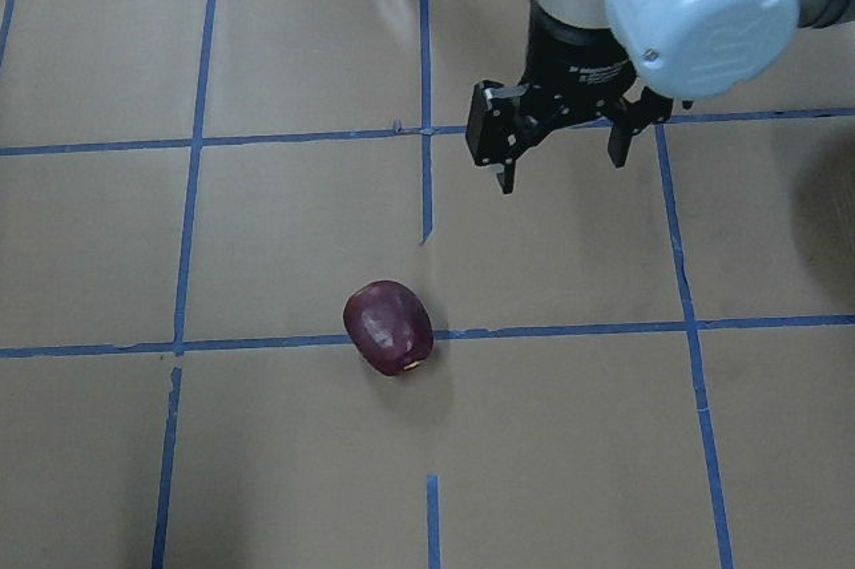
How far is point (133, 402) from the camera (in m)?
0.87
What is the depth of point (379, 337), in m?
0.82
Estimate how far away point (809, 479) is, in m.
0.81
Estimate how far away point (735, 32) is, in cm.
41.5
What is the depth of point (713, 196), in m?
0.93
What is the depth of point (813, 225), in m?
0.91
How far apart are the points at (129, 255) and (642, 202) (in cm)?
52.1
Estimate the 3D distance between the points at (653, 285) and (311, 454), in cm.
36.4
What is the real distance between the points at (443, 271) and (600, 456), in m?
0.23
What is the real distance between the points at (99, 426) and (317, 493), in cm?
21.8
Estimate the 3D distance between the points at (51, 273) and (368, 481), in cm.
39.6
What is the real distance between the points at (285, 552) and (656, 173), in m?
0.52
